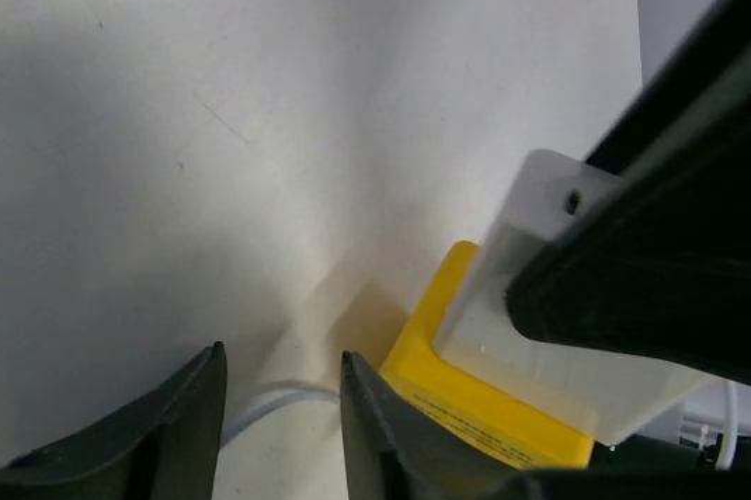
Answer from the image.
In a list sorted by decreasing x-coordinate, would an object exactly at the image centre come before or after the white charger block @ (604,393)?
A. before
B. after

B

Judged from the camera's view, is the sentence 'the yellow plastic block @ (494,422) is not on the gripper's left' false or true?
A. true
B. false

A

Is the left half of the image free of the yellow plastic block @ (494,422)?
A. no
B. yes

B

